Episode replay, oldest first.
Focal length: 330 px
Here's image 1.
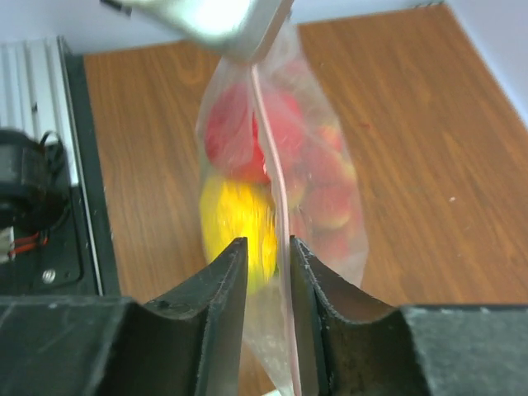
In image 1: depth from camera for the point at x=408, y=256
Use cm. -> The range from the camera to the point at x=408, y=256 is 46 cm.
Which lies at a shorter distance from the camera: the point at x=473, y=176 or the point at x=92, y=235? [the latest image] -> In the comparison between the point at x=473, y=176 and the point at x=92, y=235, the closer to the camera is the point at x=92, y=235.
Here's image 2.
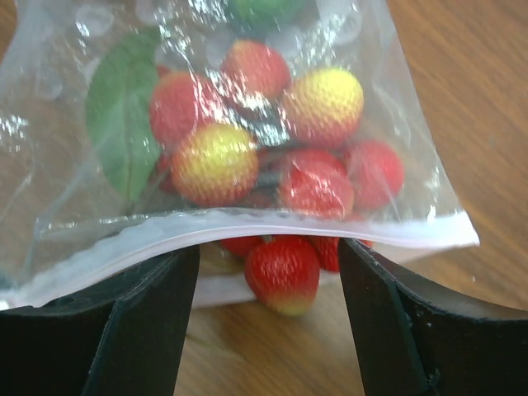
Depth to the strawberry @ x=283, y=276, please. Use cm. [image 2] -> Looking through the camera, the strawberry @ x=283, y=276 is about 16 cm away.
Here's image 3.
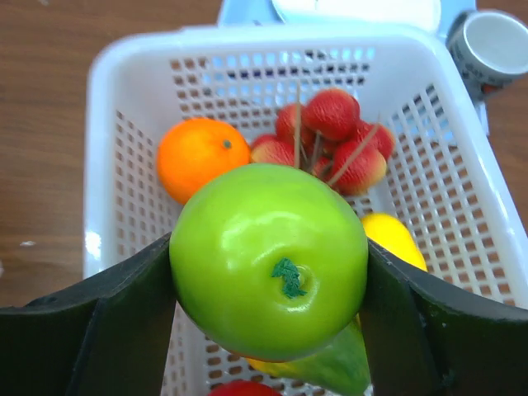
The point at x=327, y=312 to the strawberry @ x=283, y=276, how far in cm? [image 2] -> The vector from the point at x=327, y=312 to the strawberry @ x=283, y=276 has a length of 6 cm.
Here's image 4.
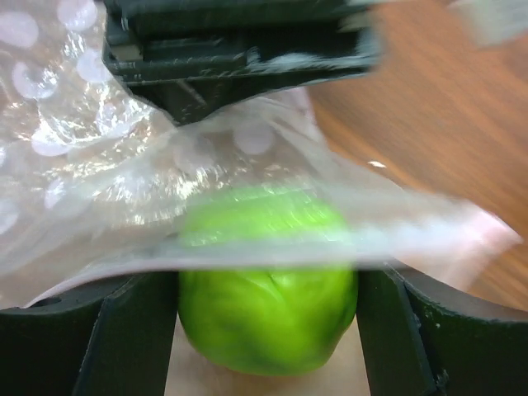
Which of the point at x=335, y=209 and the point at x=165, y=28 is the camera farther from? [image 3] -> Of the point at x=335, y=209 and the point at x=165, y=28, the one with the larger depth is the point at x=165, y=28.
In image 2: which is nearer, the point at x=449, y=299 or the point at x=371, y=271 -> Of the point at x=449, y=299 and the point at x=371, y=271, the one in front from the camera's view is the point at x=449, y=299.
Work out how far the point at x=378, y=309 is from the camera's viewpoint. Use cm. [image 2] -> The camera is separated from the point at x=378, y=309 by 9 cm.
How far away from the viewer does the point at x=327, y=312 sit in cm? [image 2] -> The point at x=327, y=312 lies at roughly 20 cm from the camera.
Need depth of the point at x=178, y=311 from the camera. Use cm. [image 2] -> From the lens, the point at x=178, y=311 is about 12 cm away.
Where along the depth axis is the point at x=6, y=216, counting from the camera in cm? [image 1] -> Along the camera's viewing axis, the point at x=6, y=216 is 32 cm out.
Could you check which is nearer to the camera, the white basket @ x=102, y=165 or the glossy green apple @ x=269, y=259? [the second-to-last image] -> Out of the white basket @ x=102, y=165 and the glossy green apple @ x=269, y=259, closest to the camera is the glossy green apple.
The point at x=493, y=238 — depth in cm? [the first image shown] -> The estimated depth of the point at x=493, y=238 from the camera is 48 cm.
